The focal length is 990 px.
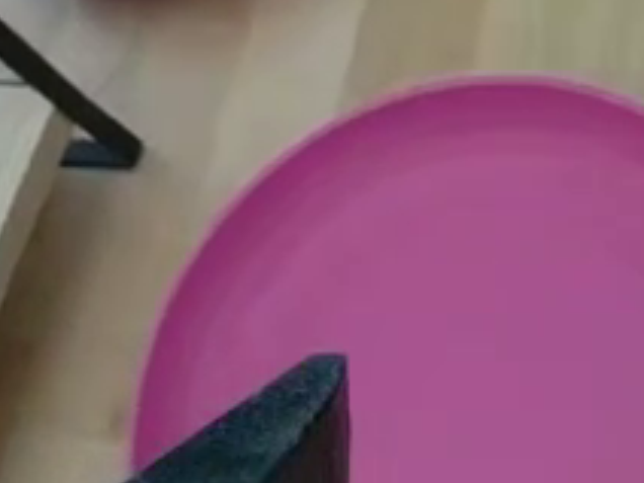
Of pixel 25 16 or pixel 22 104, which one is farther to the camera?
pixel 25 16

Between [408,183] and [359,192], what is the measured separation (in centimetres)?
1.6

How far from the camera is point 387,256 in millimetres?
303

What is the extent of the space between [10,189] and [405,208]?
5.02 inches

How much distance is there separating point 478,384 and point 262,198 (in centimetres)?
9.0

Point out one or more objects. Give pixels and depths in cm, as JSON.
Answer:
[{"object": "magenta plate", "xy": [478, 381], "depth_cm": 27.6}]

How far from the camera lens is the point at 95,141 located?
1.189 feet

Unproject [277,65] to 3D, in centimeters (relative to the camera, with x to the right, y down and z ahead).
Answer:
(-1.5, -6.4, 36.4)

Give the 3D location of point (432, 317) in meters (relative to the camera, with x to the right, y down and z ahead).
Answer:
(0.033, 0.022, 0.289)

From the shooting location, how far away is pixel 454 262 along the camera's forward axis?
11.55 inches

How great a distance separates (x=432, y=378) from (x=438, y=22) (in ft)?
0.43

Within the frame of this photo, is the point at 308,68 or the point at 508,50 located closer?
the point at 508,50

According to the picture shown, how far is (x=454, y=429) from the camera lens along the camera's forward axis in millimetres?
274

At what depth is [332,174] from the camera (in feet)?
1.03

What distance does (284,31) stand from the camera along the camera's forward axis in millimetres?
371

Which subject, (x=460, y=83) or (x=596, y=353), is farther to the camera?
(x=460, y=83)

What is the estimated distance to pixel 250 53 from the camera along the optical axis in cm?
37.3

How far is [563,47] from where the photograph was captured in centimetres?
31.5
